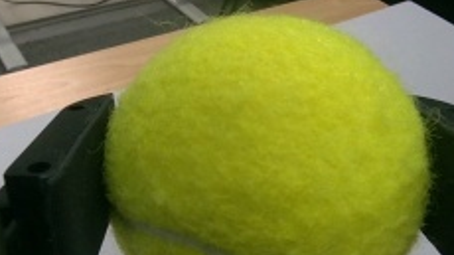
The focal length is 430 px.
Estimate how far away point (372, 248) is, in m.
0.082
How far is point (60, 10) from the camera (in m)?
1.875
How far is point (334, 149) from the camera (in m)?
0.077
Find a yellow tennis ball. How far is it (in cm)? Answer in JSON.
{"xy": [267, 163], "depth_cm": 7.6}
